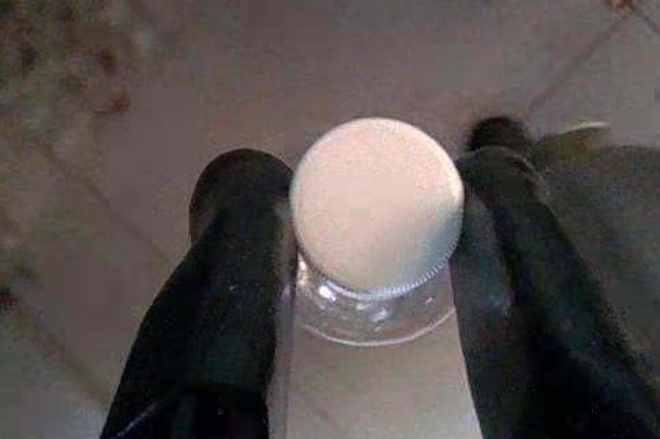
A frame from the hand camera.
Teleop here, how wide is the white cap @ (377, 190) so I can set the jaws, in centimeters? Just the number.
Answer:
2.7
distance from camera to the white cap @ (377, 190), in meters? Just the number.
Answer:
0.088
